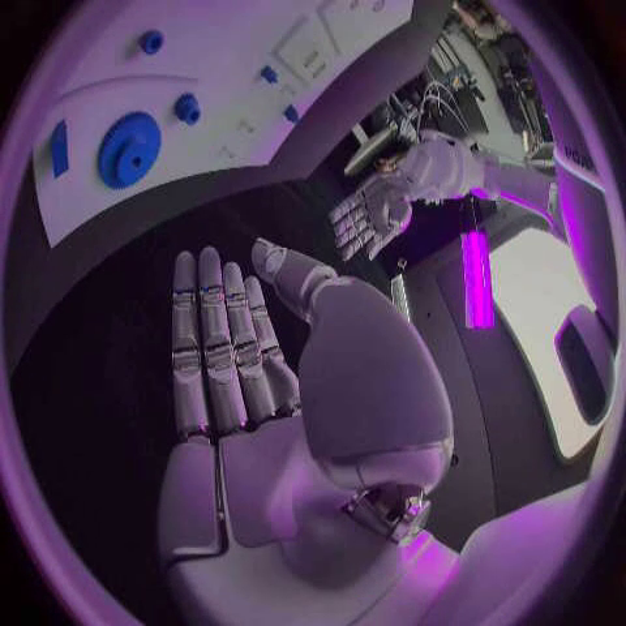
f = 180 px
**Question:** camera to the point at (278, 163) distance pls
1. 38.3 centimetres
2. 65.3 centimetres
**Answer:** 1.

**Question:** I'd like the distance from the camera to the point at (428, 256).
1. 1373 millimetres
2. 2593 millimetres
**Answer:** 2.

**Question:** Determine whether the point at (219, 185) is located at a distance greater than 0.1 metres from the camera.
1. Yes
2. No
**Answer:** 1.

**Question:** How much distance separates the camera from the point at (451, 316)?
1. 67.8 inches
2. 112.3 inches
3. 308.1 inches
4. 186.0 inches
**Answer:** 1.

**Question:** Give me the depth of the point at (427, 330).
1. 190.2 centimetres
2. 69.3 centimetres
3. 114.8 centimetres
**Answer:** 1.

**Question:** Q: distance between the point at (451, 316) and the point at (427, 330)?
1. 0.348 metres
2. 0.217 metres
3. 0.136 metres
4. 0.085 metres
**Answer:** 1.

